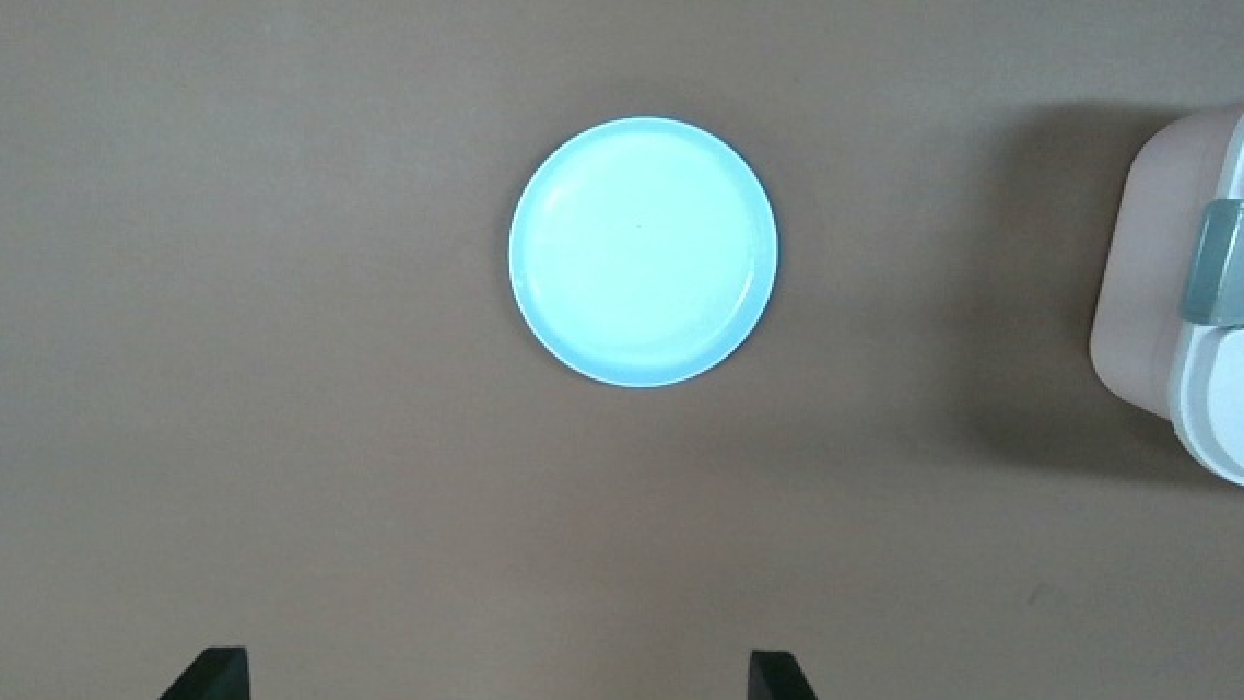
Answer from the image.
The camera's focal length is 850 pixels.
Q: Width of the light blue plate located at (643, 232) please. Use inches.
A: around 7.3 inches
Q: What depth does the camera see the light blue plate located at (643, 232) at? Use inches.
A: around 23.7 inches
